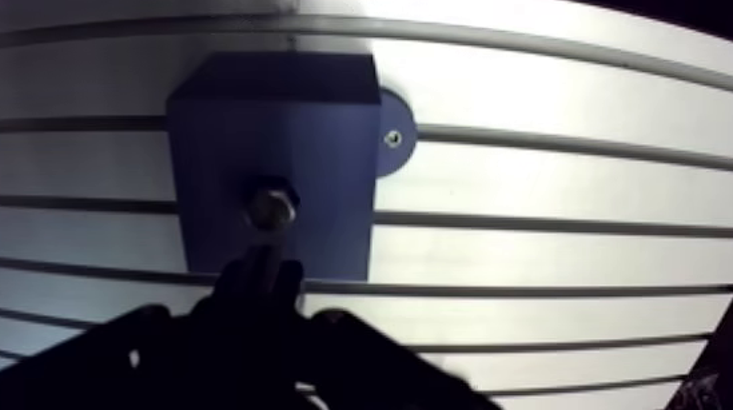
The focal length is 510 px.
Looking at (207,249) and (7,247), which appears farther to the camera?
(7,247)

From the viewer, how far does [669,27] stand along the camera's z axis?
0.217 m

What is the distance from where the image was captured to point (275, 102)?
16.5cm

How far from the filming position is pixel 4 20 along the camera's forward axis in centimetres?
20.4

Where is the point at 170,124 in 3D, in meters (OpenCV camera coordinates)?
(-0.068, -0.028, 0.167)

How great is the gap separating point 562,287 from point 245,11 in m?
0.246

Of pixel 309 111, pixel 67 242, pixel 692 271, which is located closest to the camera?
pixel 309 111

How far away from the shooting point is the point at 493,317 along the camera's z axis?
31.2cm

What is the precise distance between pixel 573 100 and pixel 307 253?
0.495ft

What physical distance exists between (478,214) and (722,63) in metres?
0.168

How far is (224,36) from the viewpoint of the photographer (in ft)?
0.719

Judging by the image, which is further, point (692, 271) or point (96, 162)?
point (692, 271)

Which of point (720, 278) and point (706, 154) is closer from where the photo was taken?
point (706, 154)

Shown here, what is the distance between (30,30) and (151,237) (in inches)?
5.38

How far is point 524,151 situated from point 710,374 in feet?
7.248

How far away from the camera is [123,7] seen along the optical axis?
208 mm

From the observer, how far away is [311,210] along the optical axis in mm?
185

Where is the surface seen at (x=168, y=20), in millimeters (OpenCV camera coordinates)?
(-95, -89, 222)

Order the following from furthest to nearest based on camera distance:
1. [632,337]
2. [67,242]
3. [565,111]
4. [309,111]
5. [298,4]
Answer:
[632,337] → [67,242] → [565,111] → [298,4] → [309,111]

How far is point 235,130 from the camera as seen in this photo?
16.9cm

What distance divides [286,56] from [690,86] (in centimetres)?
21.2

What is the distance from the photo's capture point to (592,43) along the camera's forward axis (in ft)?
0.731

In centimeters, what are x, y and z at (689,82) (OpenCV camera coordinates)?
(17.6, -6.8, 23.3)
